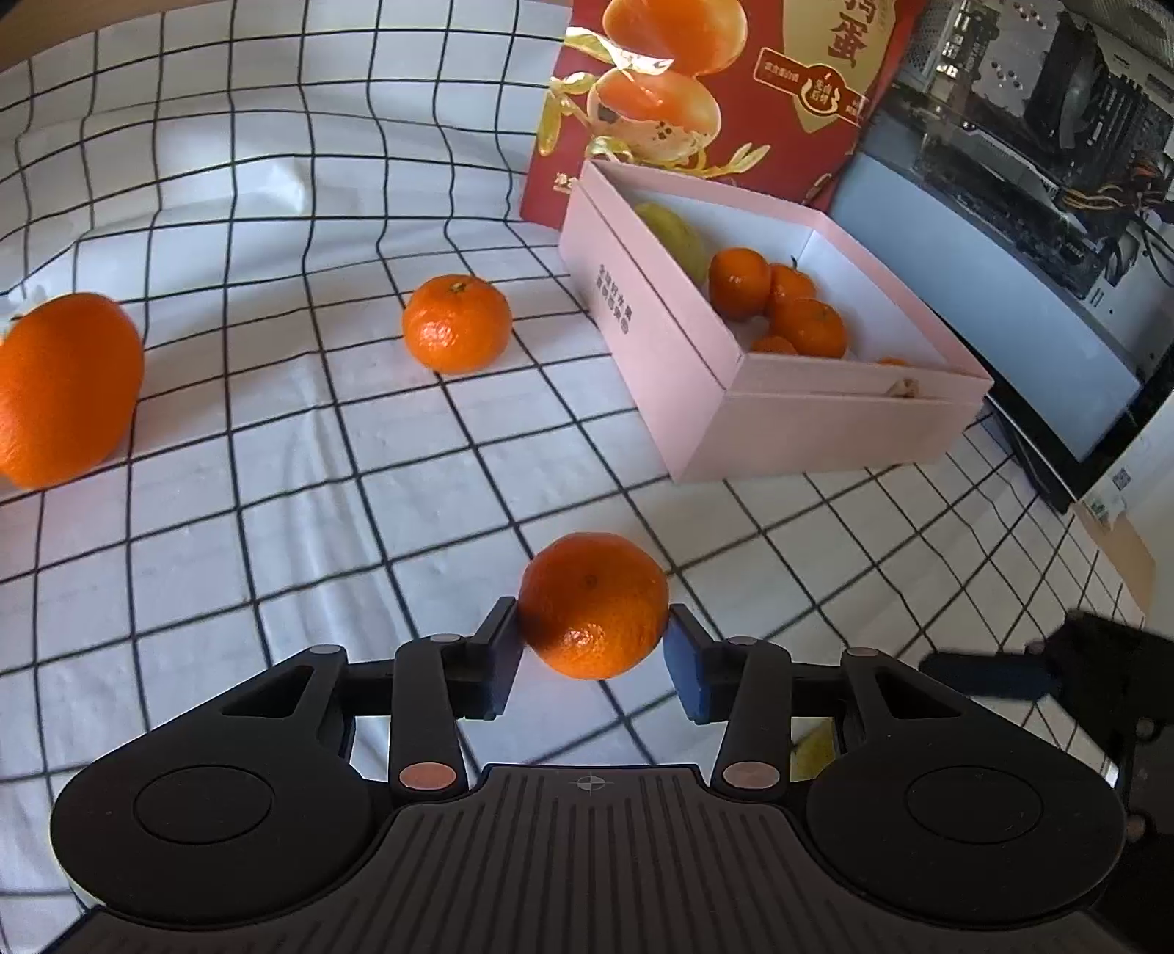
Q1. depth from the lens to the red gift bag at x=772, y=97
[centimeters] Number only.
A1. 28.3

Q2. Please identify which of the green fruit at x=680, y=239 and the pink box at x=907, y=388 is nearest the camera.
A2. pink box

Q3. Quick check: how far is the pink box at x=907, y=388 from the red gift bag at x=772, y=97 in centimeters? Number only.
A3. 22.2

